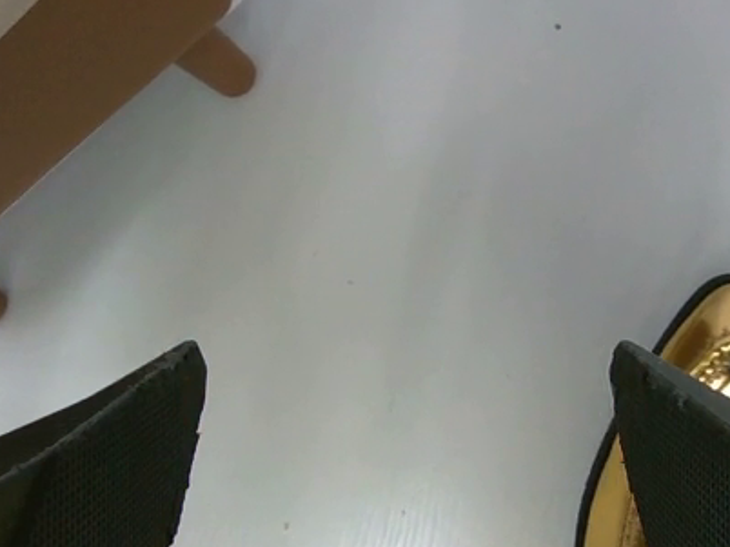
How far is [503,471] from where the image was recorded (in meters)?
0.352

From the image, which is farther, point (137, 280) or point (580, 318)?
point (137, 280)

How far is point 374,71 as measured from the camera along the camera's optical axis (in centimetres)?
43.7

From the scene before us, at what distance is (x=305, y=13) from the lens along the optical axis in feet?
1.538

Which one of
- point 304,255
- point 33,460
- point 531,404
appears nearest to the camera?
point 33,460

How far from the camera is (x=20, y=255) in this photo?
0.515 metres

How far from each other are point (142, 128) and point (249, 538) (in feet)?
0.923

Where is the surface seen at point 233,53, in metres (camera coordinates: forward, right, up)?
(0.445, -0.081, 0.137)

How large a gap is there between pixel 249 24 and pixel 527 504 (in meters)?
0.352

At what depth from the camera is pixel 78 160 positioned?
0.515 meters

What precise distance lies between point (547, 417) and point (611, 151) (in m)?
0.143

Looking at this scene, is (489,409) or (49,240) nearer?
(489,409)

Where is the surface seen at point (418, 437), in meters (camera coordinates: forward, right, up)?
(0.374, 0.029, -0.086)

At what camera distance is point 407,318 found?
0.391 meters

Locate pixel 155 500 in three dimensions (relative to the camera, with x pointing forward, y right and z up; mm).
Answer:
(123, -35, -38)

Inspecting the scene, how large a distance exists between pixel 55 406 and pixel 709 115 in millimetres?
428

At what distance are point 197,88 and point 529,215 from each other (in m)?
0.250

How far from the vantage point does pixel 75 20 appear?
1.105ft

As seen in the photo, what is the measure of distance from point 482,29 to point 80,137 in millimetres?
235

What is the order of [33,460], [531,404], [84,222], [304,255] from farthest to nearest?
[84,222] > [304,255] > [531,404] > [33,460]

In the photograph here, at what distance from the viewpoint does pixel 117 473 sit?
108 mm

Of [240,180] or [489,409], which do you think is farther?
[240,180]

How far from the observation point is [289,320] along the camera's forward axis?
16.50 inches
